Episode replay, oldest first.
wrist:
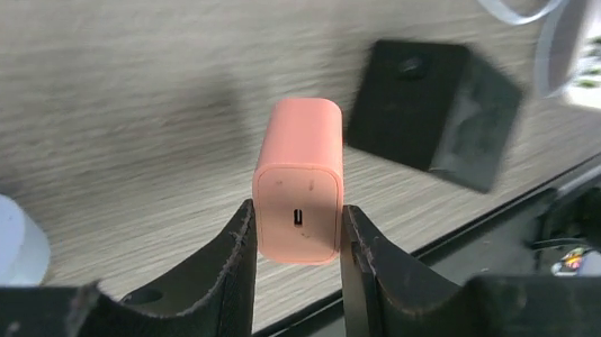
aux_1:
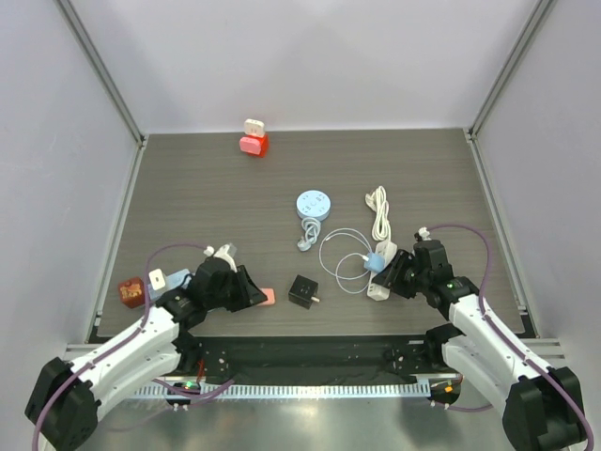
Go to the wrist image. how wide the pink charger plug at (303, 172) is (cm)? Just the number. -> 2.6
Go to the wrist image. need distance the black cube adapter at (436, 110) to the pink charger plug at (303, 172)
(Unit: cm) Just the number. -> 8.9
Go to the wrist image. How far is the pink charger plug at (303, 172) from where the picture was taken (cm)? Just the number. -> 12.6
